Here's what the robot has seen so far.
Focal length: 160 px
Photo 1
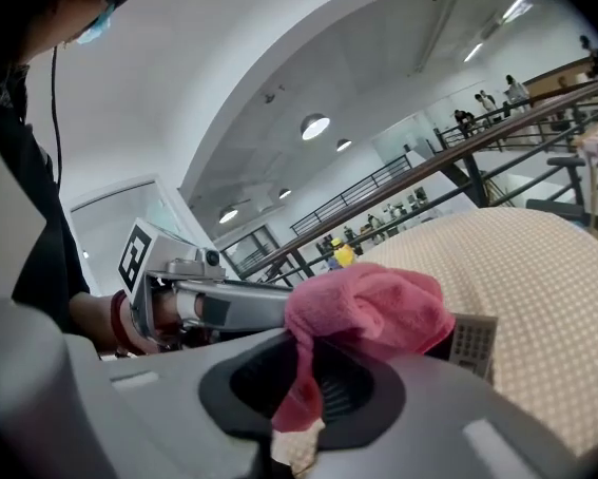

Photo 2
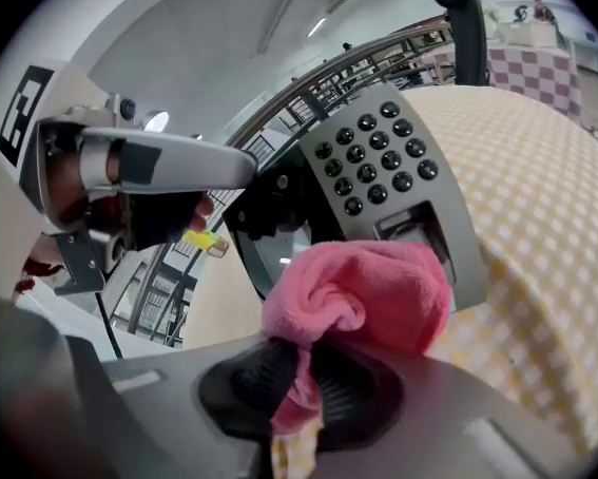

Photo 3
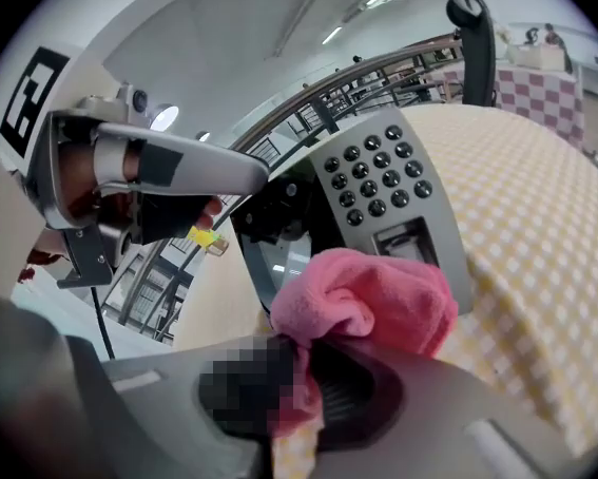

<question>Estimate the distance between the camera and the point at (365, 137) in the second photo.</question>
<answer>2.4 inches.</answer>
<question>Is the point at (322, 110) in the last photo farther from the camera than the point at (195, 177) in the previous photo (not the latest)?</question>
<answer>Yes.</answer>
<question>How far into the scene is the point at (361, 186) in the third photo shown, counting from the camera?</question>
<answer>3.1 inches.</answer>
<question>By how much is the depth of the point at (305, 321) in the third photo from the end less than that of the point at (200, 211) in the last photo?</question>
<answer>1.6 inches.</answer>
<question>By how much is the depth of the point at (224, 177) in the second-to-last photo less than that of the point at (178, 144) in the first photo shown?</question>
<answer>52.5 inches.</answer>
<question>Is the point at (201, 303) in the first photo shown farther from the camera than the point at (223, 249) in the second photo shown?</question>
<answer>No.</answer>
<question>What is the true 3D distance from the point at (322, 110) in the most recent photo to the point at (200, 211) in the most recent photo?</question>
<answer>40.4 inches.</answer>
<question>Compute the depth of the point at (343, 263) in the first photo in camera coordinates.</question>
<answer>23.3 inches.</answer>
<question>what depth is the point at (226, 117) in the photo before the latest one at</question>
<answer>190.0 inches.</answer>
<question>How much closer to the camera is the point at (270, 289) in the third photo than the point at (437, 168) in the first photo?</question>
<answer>21.5 inches.</answer>
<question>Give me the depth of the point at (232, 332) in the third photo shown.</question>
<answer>9.3 inches.</answer>
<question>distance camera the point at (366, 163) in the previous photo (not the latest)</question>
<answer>2.5 inches.</answer>
